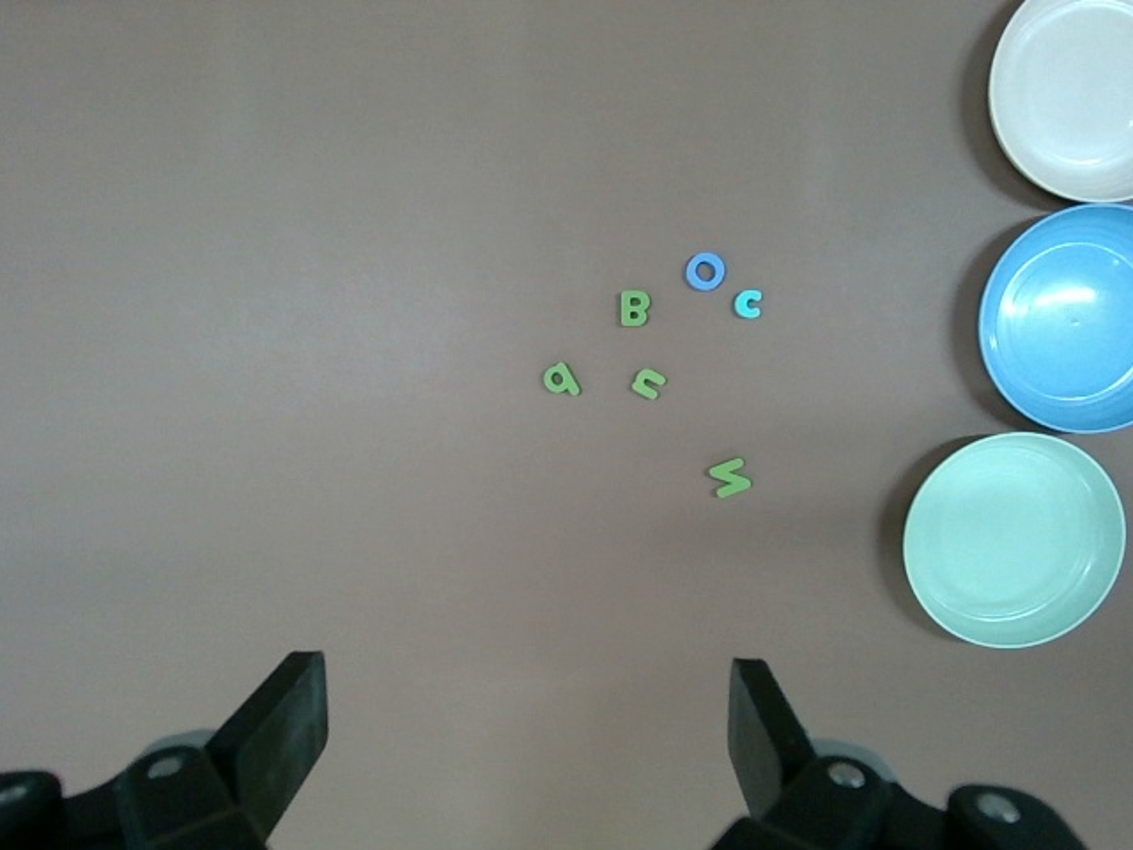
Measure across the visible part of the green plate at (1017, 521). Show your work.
True size ≈ 19.6 cm
Opposite edges: (1015, 434), (1015, 647)
Apparent size = 647 - 434 = 213 px
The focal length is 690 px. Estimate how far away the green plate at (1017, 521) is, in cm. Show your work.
Depth = focal length * true size / apparent size = 690 * 19.6 / 213 = 63.5 cm
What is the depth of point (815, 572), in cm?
64.0
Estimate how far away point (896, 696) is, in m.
0.651
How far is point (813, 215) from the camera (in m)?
0.610
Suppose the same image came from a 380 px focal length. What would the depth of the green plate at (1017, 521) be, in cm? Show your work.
Depth = focal length * true size / apparent size = 380 * 19.6 / 213 = 35.0 cm
